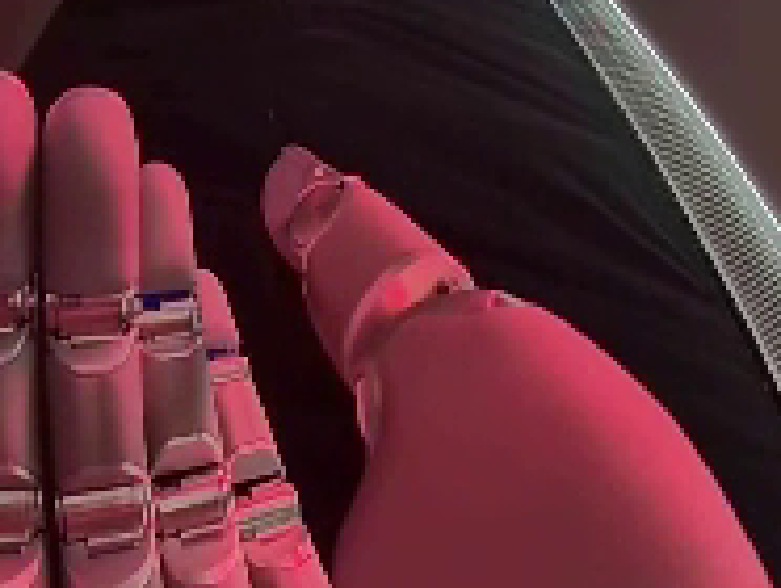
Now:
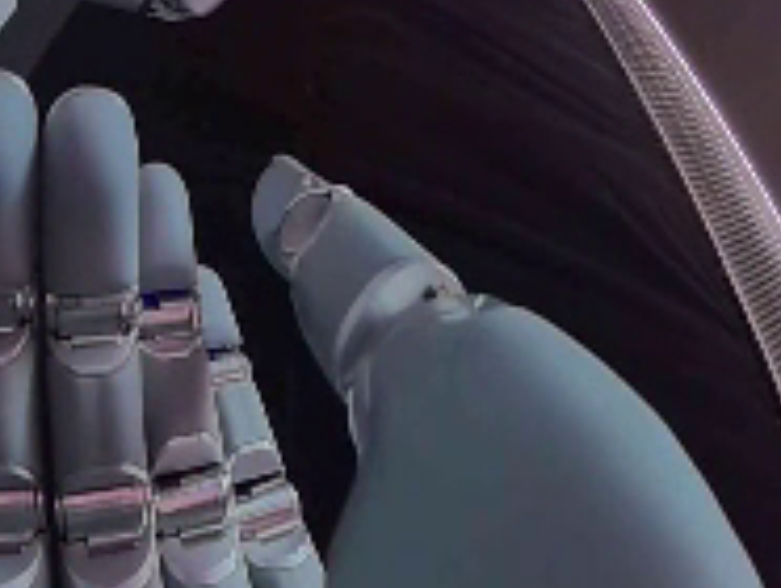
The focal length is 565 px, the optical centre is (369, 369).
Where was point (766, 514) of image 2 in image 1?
[758, 482]
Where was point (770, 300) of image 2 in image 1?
[747, 266]
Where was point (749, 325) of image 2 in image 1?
[728, 294]
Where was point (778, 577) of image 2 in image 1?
[776, 543]
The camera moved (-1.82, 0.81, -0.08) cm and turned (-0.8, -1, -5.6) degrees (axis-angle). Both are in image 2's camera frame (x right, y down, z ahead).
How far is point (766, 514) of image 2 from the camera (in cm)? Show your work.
Match in image 1: (758, 482)
Lens distortion: too large to triangulate
Estimated depth ~ 80.2 cm
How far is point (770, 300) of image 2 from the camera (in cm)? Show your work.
Match in image 1: (747, 266)
Lens distortion: too large to triangulate
Estimated depth ~ 100.2 cm
